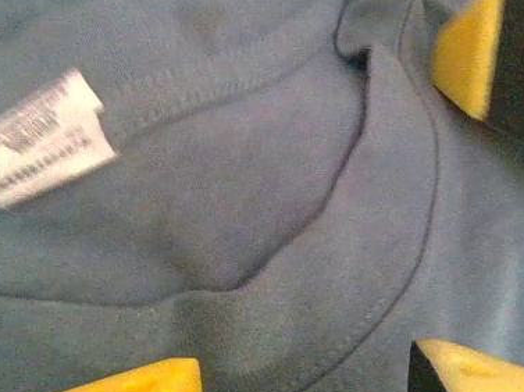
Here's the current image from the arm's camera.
- What's the remaining forward stroke to the small white label located at (46, 142)?
- 1.9 in
- What's the remaining forward stroke to the grey cloth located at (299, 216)?
- 2.3 in
- The small white label located at (46, 142) is the target. How far do I shift sideways and vertically to align?
- left 2.4 in, up 0.8 in
